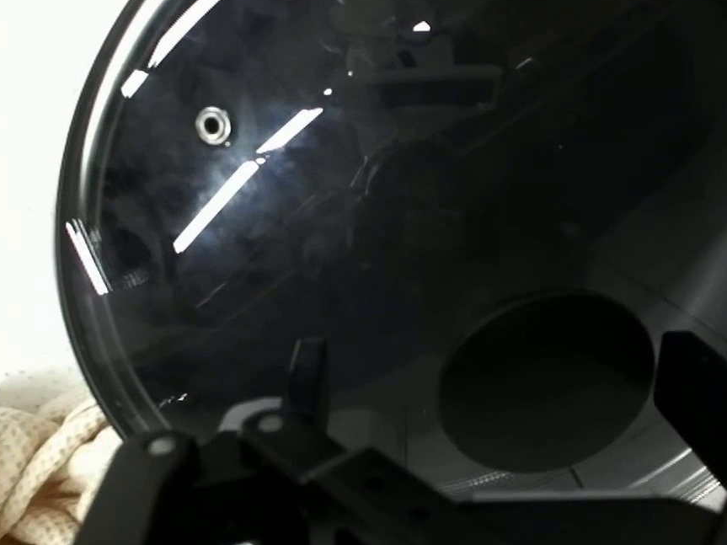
**Question:** From where this photo was taken, how far away is the round black lid knob in inches?
**Answer:** It's roughly 6.2 in from the lens.

**Question:** Looking at the round black lid knob, how wide is it in inches?
**Answer:** 2.3 in or so.

